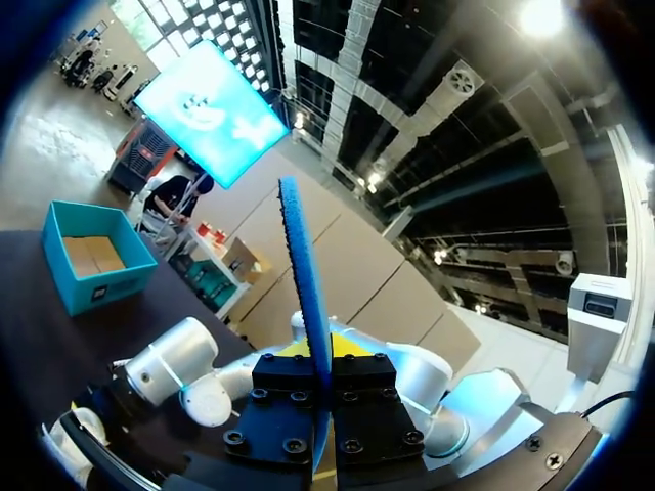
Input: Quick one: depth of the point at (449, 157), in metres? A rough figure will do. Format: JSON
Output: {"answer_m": 4.6}
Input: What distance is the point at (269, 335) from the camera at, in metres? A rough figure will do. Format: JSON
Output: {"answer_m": 2.1}
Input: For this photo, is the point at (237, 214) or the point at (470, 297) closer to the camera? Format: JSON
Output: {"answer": "point at (237, 214)"}
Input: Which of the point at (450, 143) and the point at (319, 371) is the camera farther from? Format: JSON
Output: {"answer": "point at (450, 143)"}
